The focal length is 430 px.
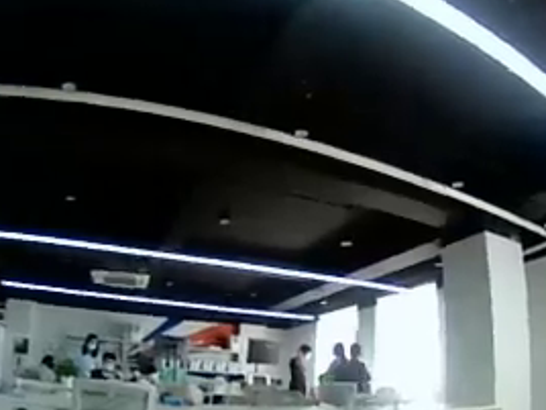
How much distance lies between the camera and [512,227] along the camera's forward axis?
15.038 feet

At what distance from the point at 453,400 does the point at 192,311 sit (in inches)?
141.16

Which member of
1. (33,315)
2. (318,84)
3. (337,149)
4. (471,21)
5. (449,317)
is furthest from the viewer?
(33,315)

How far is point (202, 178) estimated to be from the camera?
3.986 m

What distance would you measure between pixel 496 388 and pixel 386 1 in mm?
3745

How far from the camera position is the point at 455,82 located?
2820 mm

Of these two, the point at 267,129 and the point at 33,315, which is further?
the point at 33,315

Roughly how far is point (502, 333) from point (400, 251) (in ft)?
6.270

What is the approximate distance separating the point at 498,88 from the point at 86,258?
5.166m

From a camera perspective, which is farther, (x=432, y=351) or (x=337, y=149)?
(x=432, y=351)

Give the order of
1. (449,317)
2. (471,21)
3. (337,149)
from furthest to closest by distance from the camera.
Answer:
1. (449,317)
2. (337,149)
3. (471,21)

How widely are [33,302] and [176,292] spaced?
2.155 meters

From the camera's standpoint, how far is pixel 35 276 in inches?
217.33

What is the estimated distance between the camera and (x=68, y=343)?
529.3 cm

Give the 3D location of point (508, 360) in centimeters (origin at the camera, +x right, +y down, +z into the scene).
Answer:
(259.1, 154.7, 392.5)

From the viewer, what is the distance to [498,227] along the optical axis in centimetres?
459.9

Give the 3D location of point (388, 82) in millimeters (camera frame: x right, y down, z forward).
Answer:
(804, -891, 2889)

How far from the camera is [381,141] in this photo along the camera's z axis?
351.8cm

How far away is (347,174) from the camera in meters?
3.897

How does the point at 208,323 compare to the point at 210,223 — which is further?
the point at 208,323

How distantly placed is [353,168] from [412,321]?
3167 millimetres

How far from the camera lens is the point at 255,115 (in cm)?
326.3

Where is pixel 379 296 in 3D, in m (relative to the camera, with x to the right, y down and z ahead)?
(1.587, 1.312, 6.080)
